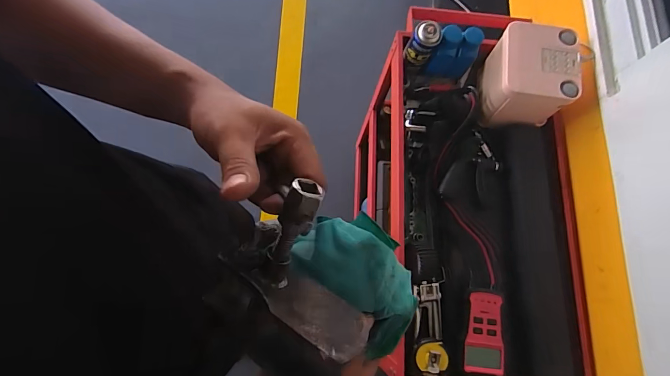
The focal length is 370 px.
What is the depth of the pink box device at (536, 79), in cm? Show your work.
Edges: (530, 22), (530, 124)
Real size: about 20.3 cm
Apparent size = 124 - 22 = 102 px
Depth = focal length * real size / apparent size = 370 * 20.3 / 102 = 73.6 cm
